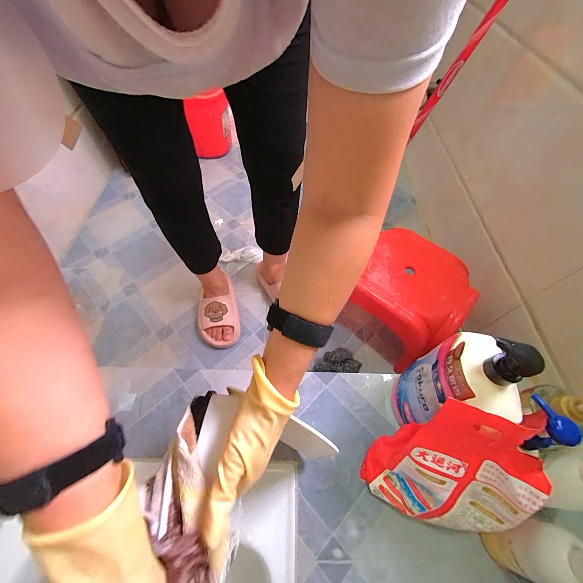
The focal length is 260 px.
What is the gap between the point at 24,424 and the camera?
16.8cm

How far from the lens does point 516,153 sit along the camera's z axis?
2.085 feet

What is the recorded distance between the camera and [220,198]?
1108 mm

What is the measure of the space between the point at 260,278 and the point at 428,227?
0.69m

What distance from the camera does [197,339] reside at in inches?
31.09

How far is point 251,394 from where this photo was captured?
0.904 ft

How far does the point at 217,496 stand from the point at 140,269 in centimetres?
86.9

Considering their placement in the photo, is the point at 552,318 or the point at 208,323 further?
the point at 208,323

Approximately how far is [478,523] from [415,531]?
135 mm

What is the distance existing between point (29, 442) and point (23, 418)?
0.02m

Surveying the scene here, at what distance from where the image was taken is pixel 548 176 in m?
0.56

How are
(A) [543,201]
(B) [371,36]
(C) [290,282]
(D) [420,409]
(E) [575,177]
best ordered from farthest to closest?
(A) [543,201] > (E) [575,177] > (D) [420,409] > (C) [290,282] > (B) [371,36]

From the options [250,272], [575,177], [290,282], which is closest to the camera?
[290,282]

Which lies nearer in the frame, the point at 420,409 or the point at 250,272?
the point at 420,409

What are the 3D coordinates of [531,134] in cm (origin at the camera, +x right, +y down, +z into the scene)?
(54.8, -36.0, 60.5)

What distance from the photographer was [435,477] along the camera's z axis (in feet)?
1.16

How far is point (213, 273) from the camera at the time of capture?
76.9 centimetres

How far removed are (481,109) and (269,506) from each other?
1097 mm

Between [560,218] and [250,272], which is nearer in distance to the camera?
[560,218]

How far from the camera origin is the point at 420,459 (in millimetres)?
355

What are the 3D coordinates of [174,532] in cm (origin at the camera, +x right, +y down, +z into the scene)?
(-10.7, 22.1, 24.3)

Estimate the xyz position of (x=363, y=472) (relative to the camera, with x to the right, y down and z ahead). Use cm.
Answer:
(13.3, 33.3, 48.6)

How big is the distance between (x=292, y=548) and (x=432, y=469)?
0.902 feet
